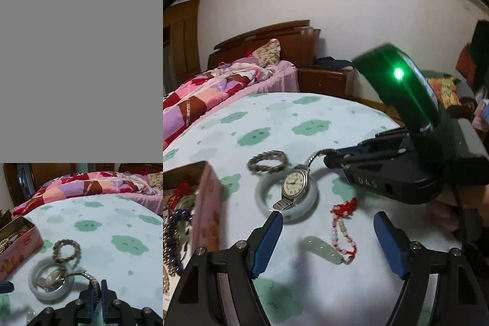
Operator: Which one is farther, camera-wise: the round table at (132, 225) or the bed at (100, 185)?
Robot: Looks like the bed.
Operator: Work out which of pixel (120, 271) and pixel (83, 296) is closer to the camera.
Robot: Pixel (83, 296), I think.
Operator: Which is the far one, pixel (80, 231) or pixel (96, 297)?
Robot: Pixel (80, 231) is more distant.
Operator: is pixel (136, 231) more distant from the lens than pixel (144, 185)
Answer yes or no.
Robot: no
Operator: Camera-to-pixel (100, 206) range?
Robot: The camera is 29.0 cm from pixel (100, 206).
